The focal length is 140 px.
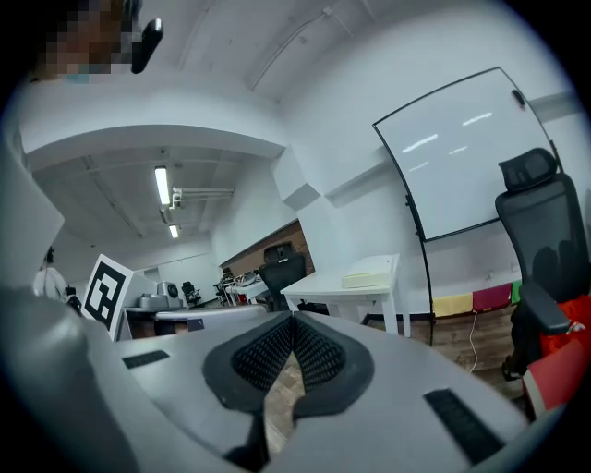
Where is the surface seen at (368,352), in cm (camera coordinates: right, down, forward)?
(3.4, 5.2, 5.0)

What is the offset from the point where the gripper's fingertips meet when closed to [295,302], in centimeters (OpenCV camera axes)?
(1.1, 44.2, 95.5)

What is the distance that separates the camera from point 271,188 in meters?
1.972

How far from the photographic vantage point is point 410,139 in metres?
0.617

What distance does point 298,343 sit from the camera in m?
0.095

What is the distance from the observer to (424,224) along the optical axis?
0.681 meters

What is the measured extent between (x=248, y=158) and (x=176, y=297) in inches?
109.88

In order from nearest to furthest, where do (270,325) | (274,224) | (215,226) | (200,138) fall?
(270,325)
(200,138)
(274,224)
(215,226)

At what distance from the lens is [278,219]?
198.1 cm

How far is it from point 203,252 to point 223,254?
1643 mm

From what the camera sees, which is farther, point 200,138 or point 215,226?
point 215,226

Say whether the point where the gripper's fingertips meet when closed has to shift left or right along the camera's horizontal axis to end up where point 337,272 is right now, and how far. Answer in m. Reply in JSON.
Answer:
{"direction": "right", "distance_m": 0.350}

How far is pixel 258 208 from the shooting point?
7.597 feet

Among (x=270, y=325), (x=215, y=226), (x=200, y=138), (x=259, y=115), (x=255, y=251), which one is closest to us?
(x=270, y=325)

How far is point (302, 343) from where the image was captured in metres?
0.091

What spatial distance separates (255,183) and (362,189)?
178.0 cm

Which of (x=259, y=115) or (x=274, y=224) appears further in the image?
(x=274, y=224)

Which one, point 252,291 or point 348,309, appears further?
point 252,291

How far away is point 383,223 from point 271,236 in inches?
67.71

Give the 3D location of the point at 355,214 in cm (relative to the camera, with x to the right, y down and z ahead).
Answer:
(59.3, -25.4, 129.2)

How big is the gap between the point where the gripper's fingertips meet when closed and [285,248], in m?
1.253

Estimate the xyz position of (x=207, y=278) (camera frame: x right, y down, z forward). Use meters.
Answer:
(-3.480, 1.494, 4.881)

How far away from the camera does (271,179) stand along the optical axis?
76.25 inches

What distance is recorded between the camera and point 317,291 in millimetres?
805

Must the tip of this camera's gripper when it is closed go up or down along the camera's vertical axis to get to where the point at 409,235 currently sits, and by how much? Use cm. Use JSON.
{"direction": "up", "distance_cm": 10.0}

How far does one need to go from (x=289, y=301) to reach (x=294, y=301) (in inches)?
1.44

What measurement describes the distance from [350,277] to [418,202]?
644 mm
